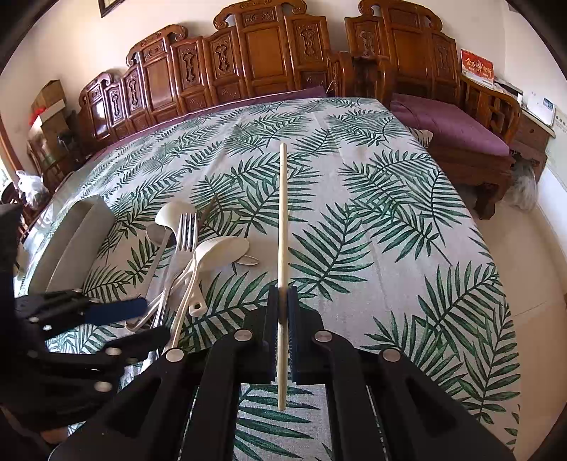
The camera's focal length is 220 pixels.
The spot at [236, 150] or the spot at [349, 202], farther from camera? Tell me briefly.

Looks like the spot at [236, 150].

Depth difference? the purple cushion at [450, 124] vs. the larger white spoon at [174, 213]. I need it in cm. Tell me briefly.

Around 34.4 cm, I think.

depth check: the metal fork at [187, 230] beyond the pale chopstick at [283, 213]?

Yes

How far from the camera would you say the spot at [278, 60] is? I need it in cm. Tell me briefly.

That's 91.6 cm.

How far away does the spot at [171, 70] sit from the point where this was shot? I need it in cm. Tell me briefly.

It's roughly 95.7 cm from the lens.

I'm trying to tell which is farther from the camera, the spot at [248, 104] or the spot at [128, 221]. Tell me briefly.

Probably the spot at [248, 104].

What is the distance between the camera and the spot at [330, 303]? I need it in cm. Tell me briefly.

Looks like 16.2 cm.

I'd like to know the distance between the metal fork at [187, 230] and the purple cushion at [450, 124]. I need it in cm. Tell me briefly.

Somewhere around 91.2 cm.

